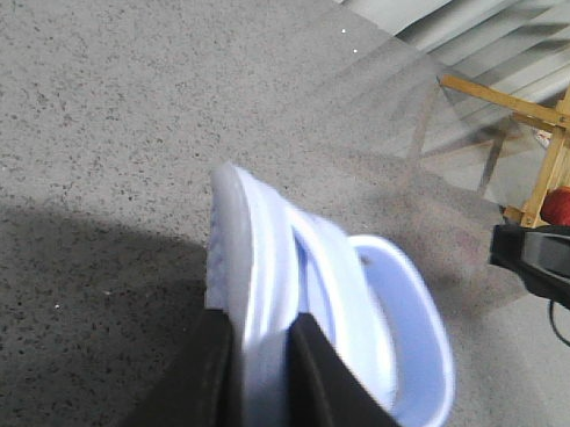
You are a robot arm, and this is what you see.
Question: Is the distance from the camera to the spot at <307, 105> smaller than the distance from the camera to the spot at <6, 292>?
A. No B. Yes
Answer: A.

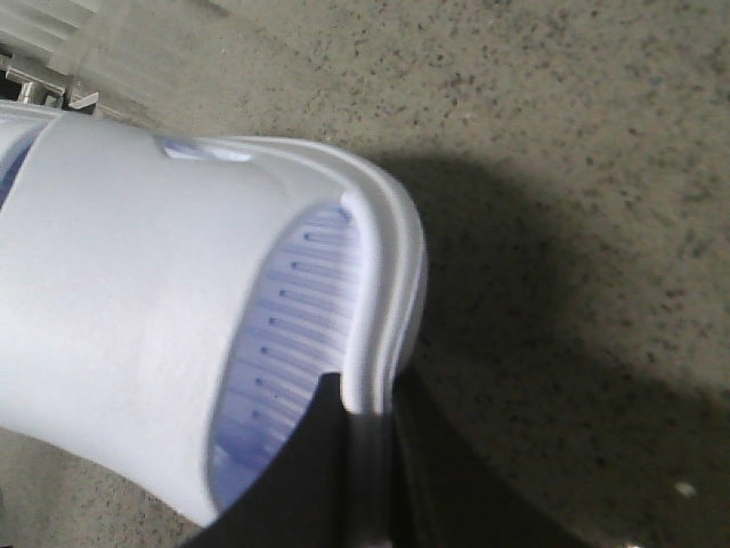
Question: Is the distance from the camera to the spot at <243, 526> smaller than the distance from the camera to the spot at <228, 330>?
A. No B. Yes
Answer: B.

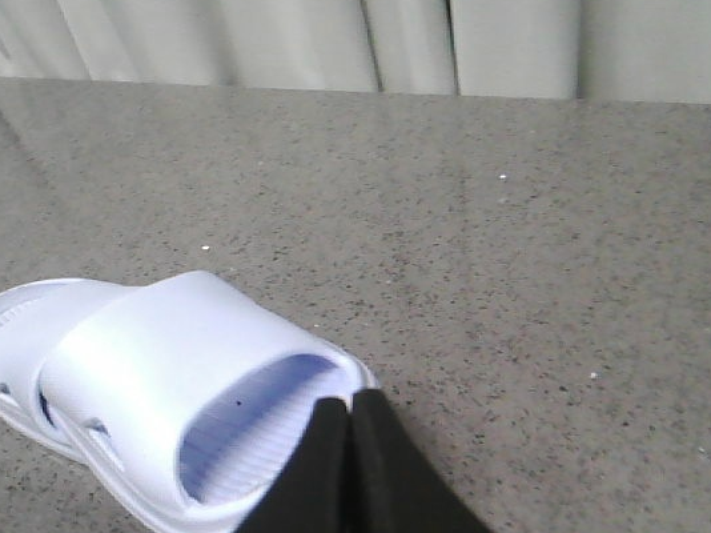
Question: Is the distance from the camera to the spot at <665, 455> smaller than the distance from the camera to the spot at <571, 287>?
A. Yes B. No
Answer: A.

